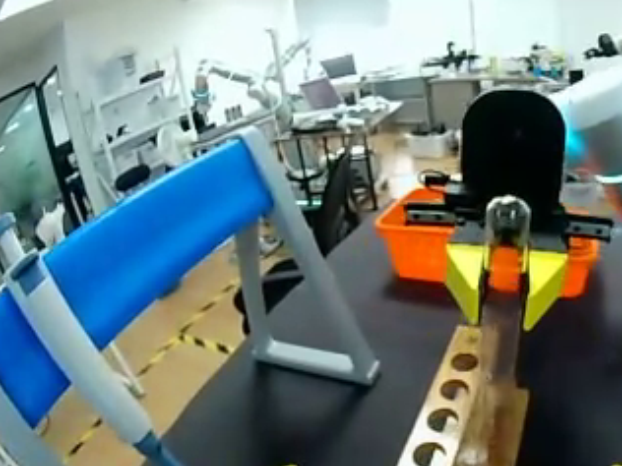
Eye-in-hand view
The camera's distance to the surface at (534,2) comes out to 3.89 metres.
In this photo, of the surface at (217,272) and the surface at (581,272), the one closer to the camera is the surface at (581,272).
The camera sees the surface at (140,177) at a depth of 3.13 metres.
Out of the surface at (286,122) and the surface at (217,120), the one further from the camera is the surface at (217,120).
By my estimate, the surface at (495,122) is 0.24 metres from the camera.
